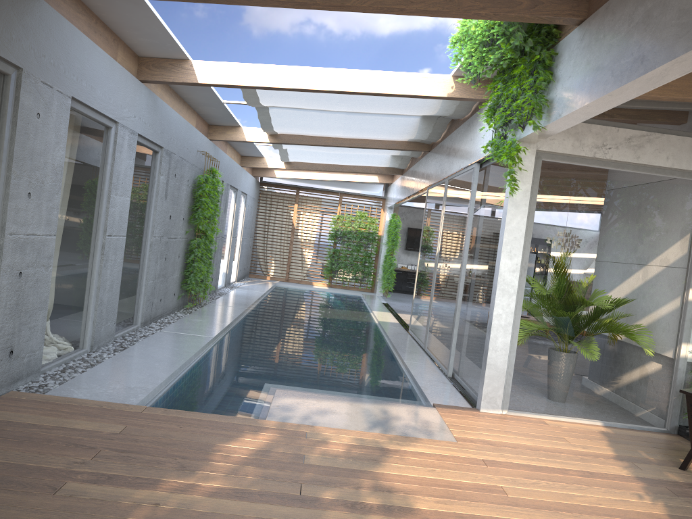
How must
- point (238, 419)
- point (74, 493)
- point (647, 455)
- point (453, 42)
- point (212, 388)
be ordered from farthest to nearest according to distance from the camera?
point (453, 42) → point (212, 388) → point (647, 455) → point (238, 419) → point (74, 493)

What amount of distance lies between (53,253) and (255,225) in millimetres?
14157

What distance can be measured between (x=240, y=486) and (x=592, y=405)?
4015mm

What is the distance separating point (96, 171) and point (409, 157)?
349 inches

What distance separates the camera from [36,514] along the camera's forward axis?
9.62 feet

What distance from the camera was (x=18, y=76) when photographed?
4.37m

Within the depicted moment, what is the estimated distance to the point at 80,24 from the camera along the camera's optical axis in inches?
214

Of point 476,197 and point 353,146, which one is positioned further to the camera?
point 353,146

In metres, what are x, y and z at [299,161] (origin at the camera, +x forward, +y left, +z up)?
(14.82, 1.14, 2.43)

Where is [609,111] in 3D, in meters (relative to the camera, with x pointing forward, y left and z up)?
(5.98, -2.63, 1.48)

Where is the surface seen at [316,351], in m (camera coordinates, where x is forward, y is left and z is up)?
(8.55, 0.42, -1.31)

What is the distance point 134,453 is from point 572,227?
4.51 m

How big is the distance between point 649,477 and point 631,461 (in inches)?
14.0

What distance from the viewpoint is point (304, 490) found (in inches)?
142

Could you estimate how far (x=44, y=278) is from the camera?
5.12 m

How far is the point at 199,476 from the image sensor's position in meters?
3.62

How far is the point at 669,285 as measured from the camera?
6060 millimetres

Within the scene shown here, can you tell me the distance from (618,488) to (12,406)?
445 centimetres

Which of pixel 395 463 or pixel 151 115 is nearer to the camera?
pixel 395 463

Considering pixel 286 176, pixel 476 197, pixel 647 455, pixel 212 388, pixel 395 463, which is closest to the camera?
pixel 395 463

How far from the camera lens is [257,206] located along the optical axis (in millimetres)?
19246

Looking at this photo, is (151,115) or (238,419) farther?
(151,115)

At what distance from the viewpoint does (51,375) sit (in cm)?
543
